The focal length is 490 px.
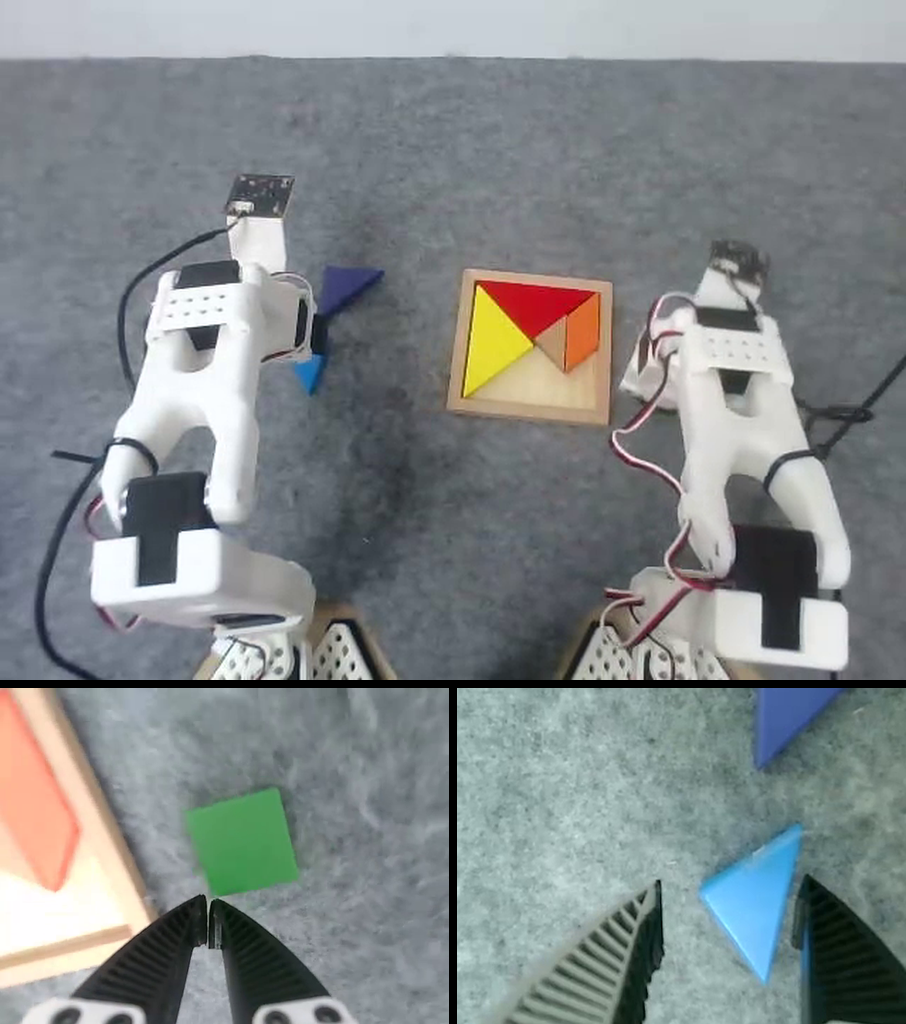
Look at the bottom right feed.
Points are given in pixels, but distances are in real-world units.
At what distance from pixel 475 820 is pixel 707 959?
80 mm

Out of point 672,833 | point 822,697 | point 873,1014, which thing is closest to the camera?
point 873,1014

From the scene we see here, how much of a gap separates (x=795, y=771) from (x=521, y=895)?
89 mm

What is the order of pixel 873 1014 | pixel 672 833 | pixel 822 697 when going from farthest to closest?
1. pixel 672 833
2. pixel 822 697
3. pixel 873 1014

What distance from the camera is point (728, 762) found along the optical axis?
0.14 meters

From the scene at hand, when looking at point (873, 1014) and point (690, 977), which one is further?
point (690, 977)

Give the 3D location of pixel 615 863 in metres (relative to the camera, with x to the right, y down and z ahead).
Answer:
(-0.019, 0.002, 0.148)

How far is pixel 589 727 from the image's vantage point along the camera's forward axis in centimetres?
13.9

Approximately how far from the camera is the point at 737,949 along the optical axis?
0.14m

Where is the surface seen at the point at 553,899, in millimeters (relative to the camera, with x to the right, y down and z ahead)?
(-38, 13, 152)

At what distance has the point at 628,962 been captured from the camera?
0.10 m

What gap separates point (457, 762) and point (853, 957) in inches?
4.63

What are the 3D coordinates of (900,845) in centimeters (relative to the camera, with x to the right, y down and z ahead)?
(6.4, -0.3, 14.0)

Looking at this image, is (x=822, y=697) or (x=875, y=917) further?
(x=875, y=917)

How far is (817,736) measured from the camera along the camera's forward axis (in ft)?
0.44

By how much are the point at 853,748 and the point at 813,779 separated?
1.4cm

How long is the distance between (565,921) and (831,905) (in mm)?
80

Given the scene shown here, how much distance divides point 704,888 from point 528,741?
0.212 ft

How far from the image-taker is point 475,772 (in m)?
0.14

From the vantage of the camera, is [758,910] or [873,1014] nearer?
[873,1014]

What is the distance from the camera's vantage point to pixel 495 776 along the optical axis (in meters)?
0.14

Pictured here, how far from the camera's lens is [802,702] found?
12.4 cm

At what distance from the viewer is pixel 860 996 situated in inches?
3.53
